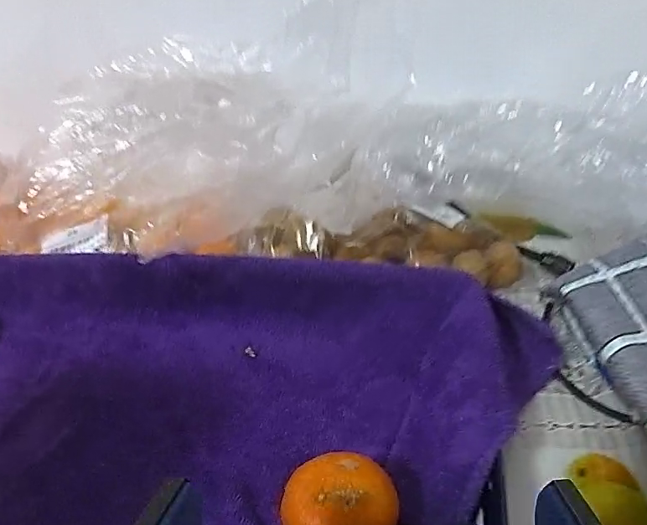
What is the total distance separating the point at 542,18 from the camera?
0.967ft

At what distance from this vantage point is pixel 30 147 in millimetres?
324

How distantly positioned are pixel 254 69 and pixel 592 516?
272 millimetres

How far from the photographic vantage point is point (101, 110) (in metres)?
0.314

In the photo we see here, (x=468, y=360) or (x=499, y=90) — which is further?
(x=499, y=90)

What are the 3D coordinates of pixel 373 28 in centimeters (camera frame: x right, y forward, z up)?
(2.3, 24.9, 12.3)

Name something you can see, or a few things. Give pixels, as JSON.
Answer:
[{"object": "clear bags", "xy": [276, 156]}]

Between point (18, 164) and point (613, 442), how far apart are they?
405mm

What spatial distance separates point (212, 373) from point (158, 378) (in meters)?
0.028

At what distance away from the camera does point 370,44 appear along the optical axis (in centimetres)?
25.5

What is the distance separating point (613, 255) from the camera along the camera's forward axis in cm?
25.2

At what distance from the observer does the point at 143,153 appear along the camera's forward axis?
0.308 m

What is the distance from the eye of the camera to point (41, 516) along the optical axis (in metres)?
0.181

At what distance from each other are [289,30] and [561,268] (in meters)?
0.211

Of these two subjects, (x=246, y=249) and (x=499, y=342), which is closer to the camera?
(x=499, y=342)

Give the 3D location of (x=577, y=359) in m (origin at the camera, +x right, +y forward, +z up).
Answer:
(0.135, 0.248, -0.049)

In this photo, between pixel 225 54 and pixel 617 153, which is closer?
pixel 617 153

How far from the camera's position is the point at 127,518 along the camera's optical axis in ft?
0.595
